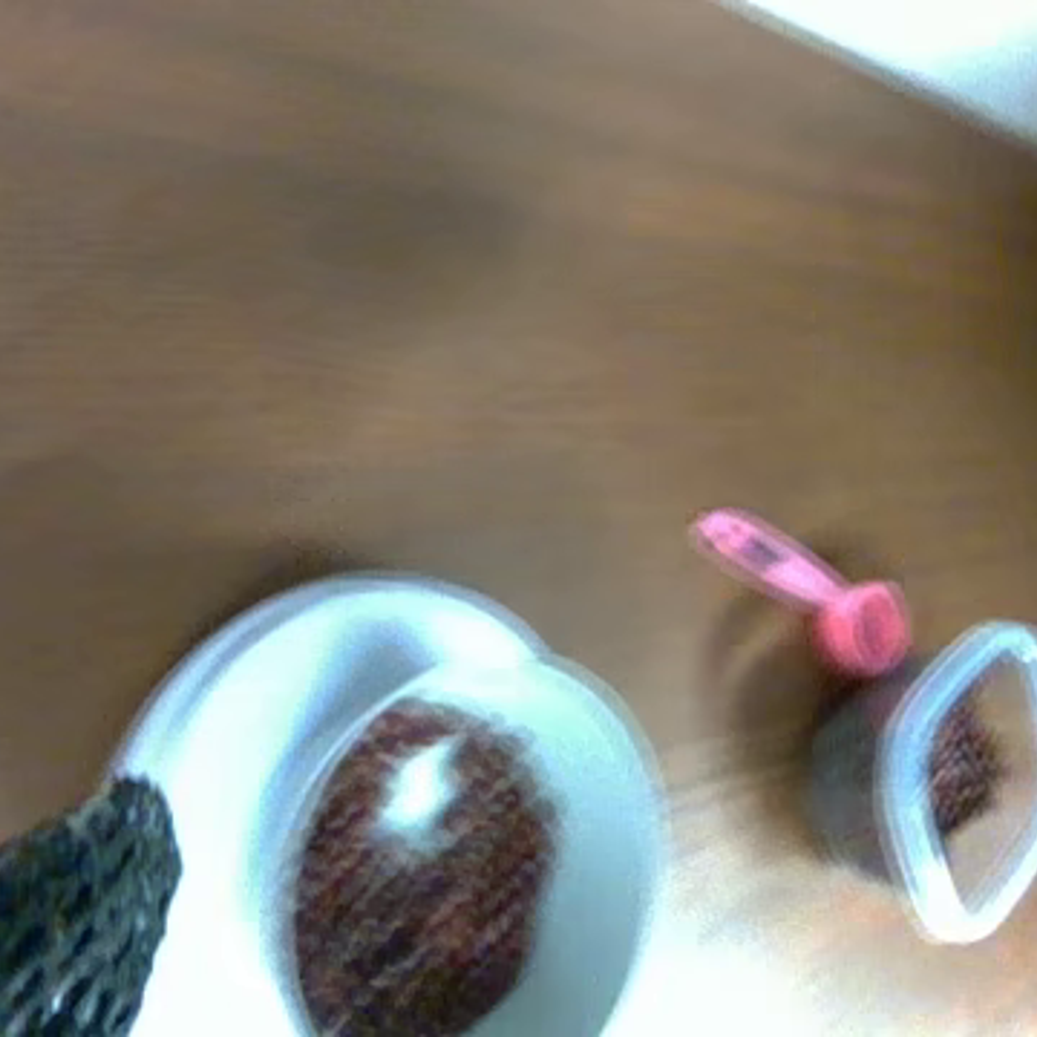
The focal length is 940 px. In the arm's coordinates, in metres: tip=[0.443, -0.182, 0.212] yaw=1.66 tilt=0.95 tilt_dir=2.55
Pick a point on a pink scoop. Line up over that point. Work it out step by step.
Pink scoop: pixel (862, 614)
Going straight down, the gripper lands at: (89, 772)
Offset right in the picture ≈ 0.364 m
Offset up in the picture ≈ 0.079 m
Picture right, in the arm's axes = (cos(yaw), sin(yaw)) = (cos(1.66), sin(1.66)) = (-0.089, 0.996)
Picture up, in the arm's axes = (-sin(yaw), cos(yaw)) = (-0.996, -0.089)
Move = offset right * picture right + offset up * picture up = 0.364 * (-0.089, 0.996) + 0.079 * (-0.996, -0.089) = (-0.111, 0.356) m
Target = tip + move = (0.443, -0.182) + (-0.111, 0.356) = (0.332, 0.174) m
Distance to move = sqrt((-0.111)^2 + 0.356^2) = 0.373 m
Lined up before moving (within 0.02 m)? 0.373 >= 0.02, so no
